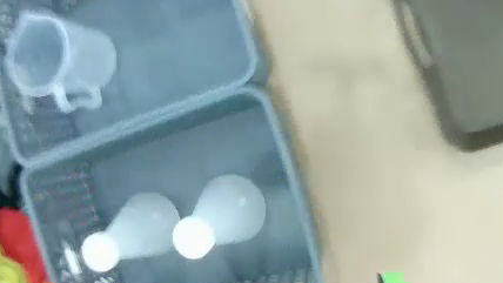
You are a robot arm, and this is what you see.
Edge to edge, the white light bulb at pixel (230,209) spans 7.0 centimeters.
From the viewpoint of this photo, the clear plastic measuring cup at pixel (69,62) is 44.6 centimeters away.
